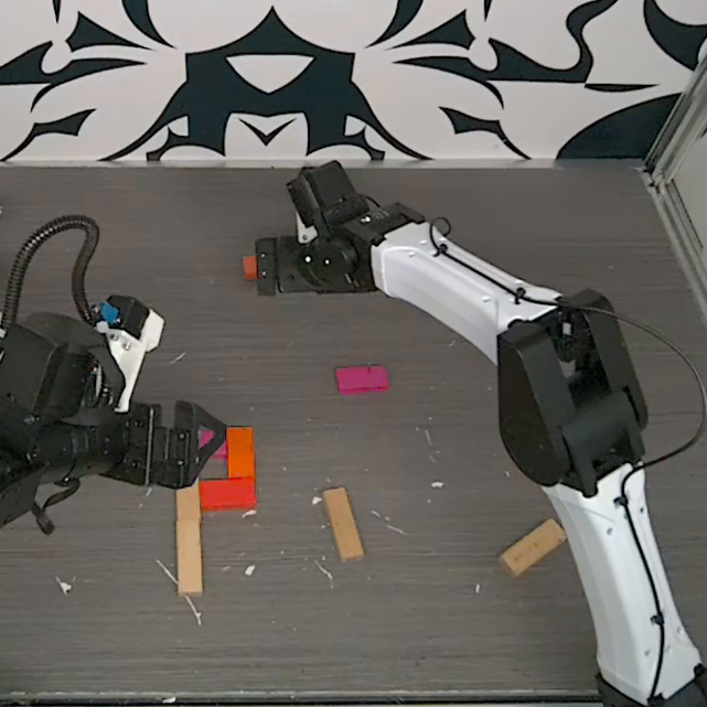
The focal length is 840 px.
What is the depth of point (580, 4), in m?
1.08
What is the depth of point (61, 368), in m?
0.58
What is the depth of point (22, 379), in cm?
56.8
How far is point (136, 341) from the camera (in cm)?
68.6
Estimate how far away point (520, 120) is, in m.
1.22
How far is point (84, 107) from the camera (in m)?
1.20
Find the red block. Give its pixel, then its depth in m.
(235, 493), 0.913 m
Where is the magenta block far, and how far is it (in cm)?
(350, 378), 100.0 cm
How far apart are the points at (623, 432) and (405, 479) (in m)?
0.34
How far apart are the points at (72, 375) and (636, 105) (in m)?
0.98
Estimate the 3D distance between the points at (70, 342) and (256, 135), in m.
0.72
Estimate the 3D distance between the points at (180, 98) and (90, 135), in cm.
14.9
